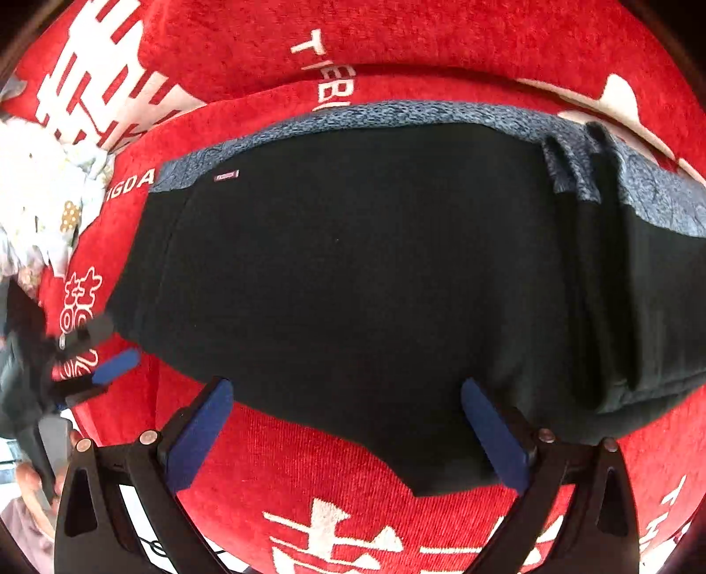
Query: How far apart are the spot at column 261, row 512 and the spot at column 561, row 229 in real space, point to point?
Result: 249 mm
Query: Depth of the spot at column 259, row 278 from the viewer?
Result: 143 mm
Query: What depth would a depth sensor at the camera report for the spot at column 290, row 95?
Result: 199 mm
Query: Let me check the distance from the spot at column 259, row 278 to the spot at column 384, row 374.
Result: 83 mm
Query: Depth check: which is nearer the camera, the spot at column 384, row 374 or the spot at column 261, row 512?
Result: the spot at column 384, row 374
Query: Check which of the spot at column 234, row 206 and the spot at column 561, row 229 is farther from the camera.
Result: the spot at column 234, row 206
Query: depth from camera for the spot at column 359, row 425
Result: 112 mm
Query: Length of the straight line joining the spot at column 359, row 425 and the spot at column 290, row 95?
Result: 271 mm
